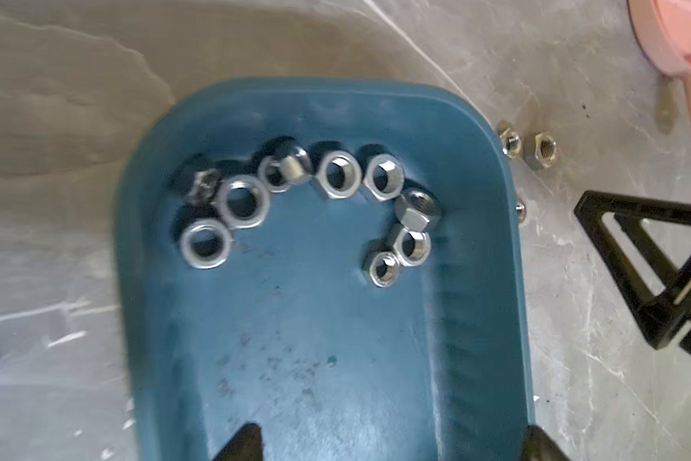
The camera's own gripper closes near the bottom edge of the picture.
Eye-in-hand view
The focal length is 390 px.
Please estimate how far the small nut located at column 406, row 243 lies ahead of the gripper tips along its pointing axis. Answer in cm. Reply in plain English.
Depth-wise, along the approach, the small nut located at column 406, row 243 lies in front of the fingers by 14.2cm.
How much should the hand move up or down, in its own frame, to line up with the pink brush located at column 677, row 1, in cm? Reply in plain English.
The up/down move of the end effector in its own frame that lines it up with the pink brush located at column 677, row 1 is 10.0cm up.
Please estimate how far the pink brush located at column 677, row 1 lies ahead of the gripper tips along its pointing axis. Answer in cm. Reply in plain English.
Depth-wise, along the approach, the pink brush located at column 677, row 1 lies in front of the fingers by 33.6cm.
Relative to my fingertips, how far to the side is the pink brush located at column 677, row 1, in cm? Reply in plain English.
Relative to the jaws, the side-to-side position of the pink brush located at column 677, row 1 is 26.6cm to the right.
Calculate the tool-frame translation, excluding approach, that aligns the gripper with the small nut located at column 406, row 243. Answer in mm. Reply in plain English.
Aligning the claw with the small nut located at column 406, row 243 in the gripper's frame takes 14mm to the right and 25mm down.
